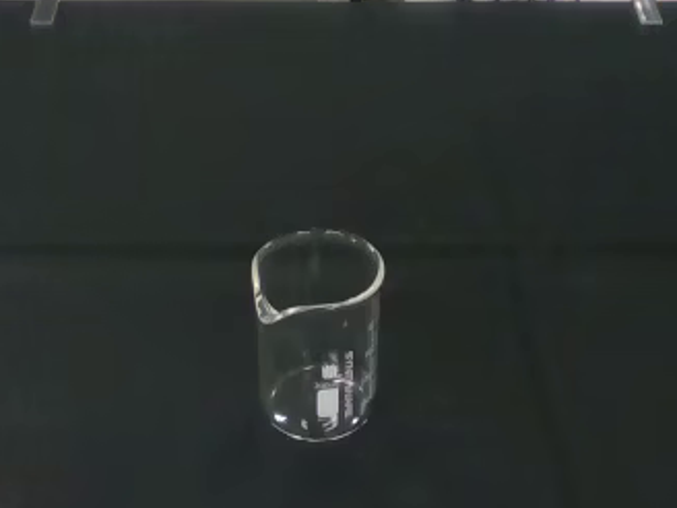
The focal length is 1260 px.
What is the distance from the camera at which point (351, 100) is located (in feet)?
3.091

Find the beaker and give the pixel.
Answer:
(316, 337)

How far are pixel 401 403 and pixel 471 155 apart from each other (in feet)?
0.820

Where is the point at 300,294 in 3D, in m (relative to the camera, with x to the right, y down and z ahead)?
(-0.021, 0.022, 0.683)

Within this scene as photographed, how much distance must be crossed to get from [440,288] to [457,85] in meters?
0.236

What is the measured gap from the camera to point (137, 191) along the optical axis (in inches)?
33.67

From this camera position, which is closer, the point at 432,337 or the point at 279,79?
the point at 432,337

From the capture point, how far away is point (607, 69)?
977 mm

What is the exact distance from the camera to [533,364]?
72.5 centimetres

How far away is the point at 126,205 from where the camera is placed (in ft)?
2.759

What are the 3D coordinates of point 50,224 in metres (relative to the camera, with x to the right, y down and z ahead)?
(-0.188, -0.019, 0.825)

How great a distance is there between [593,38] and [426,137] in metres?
0.197

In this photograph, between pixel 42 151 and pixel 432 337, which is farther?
pixel 42 151

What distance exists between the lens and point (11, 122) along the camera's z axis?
0.916 m

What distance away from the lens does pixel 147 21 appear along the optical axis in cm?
103.0

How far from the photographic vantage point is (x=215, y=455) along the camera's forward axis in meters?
0.670

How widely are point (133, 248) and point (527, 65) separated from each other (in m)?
0.358

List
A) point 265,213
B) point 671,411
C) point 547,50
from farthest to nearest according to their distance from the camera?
point 547,50, point 265,213, point 671,411
